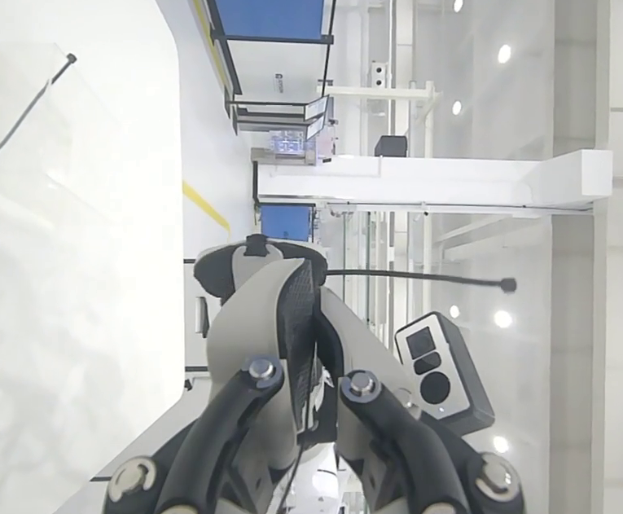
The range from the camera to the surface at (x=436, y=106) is 200.7 inches.
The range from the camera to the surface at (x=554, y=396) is 143.5 inches.
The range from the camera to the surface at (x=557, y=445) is 140.2 inches.
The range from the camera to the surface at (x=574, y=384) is 140.1 inches.
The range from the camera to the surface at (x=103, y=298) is 14.6 inches.
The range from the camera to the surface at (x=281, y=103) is 146.0 inches.
